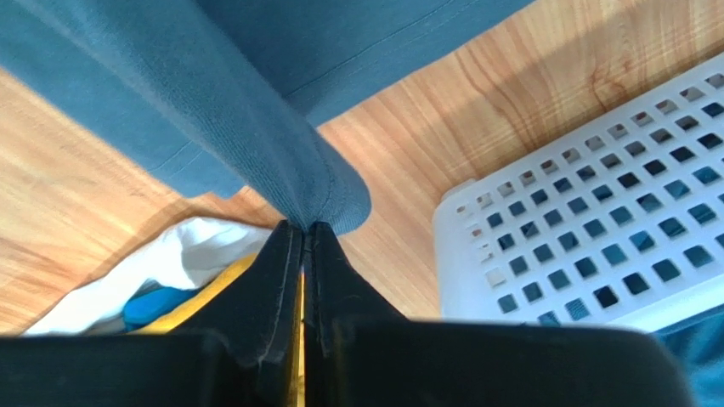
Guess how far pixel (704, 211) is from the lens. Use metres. Roughly 0.208 m.
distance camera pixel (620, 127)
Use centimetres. Roughly 25.1 cm.
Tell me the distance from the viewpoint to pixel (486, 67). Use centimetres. Roughly 22.9 cm.
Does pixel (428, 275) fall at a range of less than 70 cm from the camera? Yes.
